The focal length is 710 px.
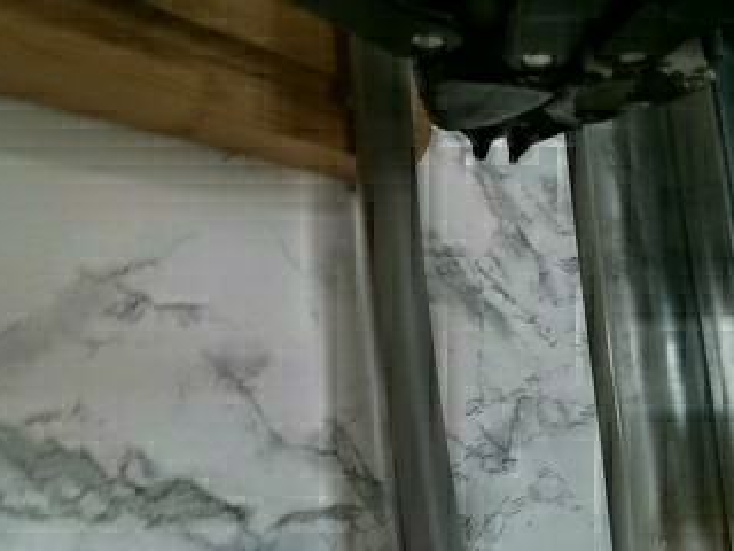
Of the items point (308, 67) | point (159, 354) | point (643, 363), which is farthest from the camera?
point (643, 363)

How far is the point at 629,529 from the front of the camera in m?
0.307

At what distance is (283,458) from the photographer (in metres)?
0.200

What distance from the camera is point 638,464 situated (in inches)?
12.42

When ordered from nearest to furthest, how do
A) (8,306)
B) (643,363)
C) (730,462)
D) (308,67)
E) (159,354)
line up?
(8,306) → (159,354) → (308,67) → (730,462) → (643,363)

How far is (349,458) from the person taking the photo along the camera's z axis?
8.51 inches

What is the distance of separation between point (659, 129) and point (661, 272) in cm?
6.6

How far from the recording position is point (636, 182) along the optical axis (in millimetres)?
335

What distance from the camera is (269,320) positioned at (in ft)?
0.670

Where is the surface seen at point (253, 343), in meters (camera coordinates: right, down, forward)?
(-0.032, 0.019, 0.200)

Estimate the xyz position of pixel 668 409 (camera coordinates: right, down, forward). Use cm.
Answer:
(13.5, 6.0, 31.6)

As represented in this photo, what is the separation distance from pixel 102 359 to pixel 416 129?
11.2 centimetres

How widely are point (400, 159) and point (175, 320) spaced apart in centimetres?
7.7

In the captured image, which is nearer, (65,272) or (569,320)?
(65,272)

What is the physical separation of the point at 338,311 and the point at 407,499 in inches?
2.48

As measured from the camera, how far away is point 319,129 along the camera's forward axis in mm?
202

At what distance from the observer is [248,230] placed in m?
0.204

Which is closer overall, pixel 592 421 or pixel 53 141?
pixel 53 141

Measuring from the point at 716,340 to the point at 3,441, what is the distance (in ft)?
0.909

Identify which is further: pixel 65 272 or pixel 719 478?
pixel 719 478

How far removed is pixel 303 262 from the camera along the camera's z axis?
0.215m

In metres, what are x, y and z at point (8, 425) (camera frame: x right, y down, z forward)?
(-0.078, 0.033, 0.156)
